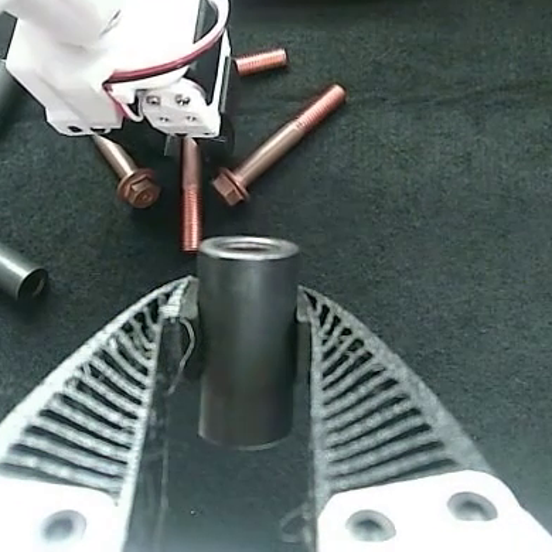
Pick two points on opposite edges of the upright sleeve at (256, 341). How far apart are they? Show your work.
Real span: about 1.8 cm
Edge pixels: (201, 341), (296, 341)
Apparent span = 296 - 201 = 95 px
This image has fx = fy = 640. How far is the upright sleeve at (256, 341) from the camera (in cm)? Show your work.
Depth = focal length * real span / apparent span = 640 * 1.8 / 95 = 12.1 cm
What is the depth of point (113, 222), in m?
0.315
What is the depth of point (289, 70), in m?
0.324
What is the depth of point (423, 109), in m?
0.300
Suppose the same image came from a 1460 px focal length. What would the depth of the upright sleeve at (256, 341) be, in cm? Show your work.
Depth = focal length * real span / apparent span = 1460 * 1.8 / 95 = 27.7 cm
